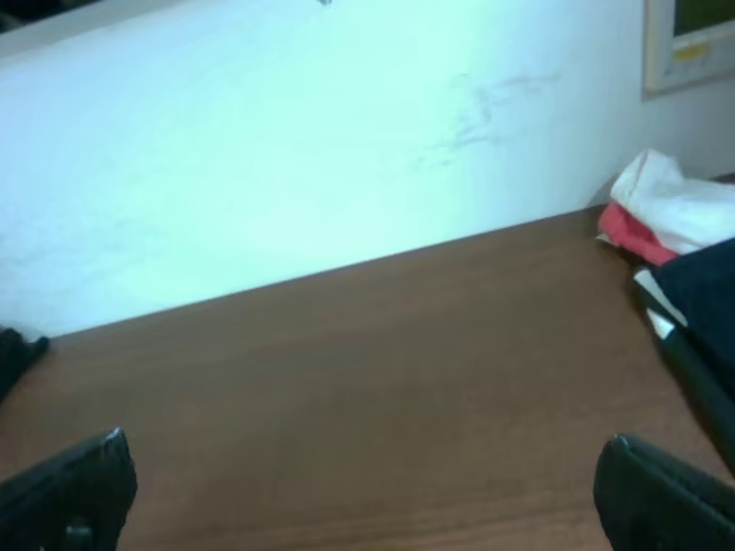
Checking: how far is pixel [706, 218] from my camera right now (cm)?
Somewhere near 48.8 cm.
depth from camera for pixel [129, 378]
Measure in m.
Looks like 0.620 m.
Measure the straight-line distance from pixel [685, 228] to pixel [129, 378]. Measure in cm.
roughly 65.4 cm
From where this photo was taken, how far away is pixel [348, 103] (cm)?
Somewhere near 59.7 cm.
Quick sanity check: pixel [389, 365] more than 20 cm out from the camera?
yep
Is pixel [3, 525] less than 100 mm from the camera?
yep
